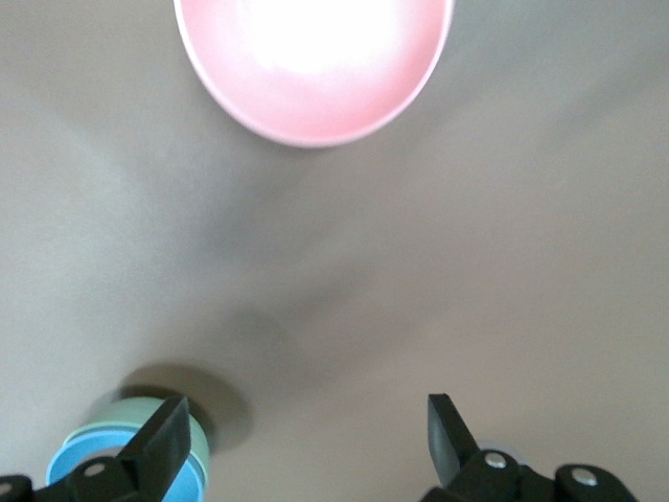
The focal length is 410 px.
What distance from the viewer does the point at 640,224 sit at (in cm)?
29.9

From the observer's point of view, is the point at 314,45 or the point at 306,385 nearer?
the point at 314,45

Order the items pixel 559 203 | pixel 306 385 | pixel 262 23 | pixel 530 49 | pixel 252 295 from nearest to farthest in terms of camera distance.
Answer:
pixel 262 23 → pixel 530 49 → pixel 559 203 → pixel 252 295 → pixel 306 385

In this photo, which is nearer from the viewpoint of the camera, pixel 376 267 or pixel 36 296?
pixel 376 267

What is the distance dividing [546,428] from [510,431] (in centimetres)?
3.5

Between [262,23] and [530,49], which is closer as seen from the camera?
[262,23]

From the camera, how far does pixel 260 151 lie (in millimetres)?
281

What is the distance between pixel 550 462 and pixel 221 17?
19.72 inches

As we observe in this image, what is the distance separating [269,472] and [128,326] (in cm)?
22.9

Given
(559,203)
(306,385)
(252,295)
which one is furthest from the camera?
(306,385)

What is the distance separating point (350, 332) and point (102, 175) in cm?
23.0

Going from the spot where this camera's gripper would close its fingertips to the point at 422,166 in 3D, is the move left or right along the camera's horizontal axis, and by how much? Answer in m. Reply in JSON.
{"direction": "right", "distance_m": 0.071}

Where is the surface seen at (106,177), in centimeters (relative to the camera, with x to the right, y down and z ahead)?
(-16.8, -5.5, 29.2)

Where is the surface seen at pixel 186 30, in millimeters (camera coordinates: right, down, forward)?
(-74, -109, 197)

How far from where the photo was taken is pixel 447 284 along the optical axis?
1.080ft

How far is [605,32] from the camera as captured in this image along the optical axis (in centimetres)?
24.2

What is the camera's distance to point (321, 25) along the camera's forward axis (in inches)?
9.15

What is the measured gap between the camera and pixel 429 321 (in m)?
0.35

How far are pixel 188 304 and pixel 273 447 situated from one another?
0.632 ft

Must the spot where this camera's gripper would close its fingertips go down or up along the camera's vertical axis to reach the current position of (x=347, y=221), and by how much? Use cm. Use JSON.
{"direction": "up", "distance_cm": 8.3}

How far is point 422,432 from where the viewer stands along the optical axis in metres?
0.41

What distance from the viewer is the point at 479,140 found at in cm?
27.4

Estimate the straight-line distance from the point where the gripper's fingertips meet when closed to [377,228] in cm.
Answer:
16.9

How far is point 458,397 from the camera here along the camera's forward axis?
385 mm

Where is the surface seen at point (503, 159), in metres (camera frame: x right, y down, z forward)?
(0.115, -0.065, 0.280)

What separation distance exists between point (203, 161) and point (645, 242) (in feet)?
1.10

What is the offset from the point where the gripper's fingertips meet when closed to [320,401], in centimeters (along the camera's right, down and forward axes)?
(-0.6, 8.7, 23.6)
